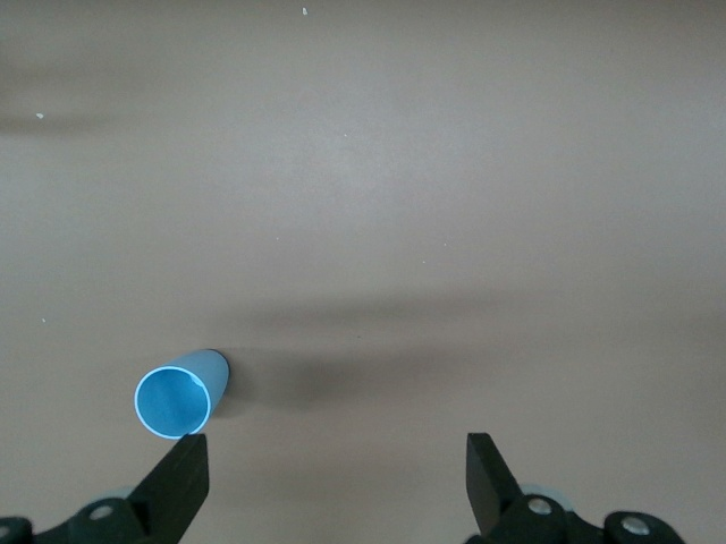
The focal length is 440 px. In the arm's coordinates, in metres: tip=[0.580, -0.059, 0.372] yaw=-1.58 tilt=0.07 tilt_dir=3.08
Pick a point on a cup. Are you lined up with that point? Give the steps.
Cup: at (177, 397)
Spot straight below the gripper: (359, 279)
Gap right in the image ≈ -0.216 m
Gap up in the image ≈ -0.130 m
Image right, in the arm's axes = (cos(yaw), sin(yaw)) = (cos(-1.58), sin(-1.58)) = (-0.009, -1.000)
Image up, in the arm's axes = (-sin(yaw), cos(yaw)) = (1.000, -0.009)
Move = gap right · image right + gap up · image up = -0.216 · (-0.009, -1.000) + (-0.130) · (1.000, -0.009) = (-0.128, 0.217) m
Target = tip + move = (0.580, -0.059) + (-0.128, 0.217) = (0.452, 0.158) m
Length of the move = √((-0.128)² + 0.217²) = 0.252 m
Lined up (within 0.02 m)? 0.252 ≥ 0.02, so no
